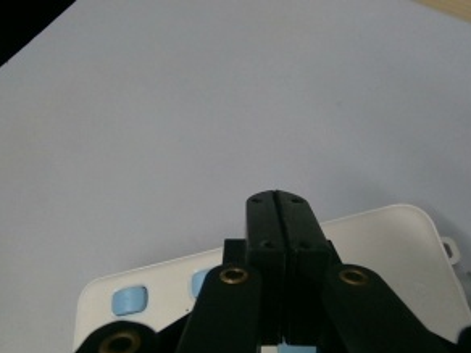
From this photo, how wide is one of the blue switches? 0.5 inches
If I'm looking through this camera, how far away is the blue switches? 6.4 inches
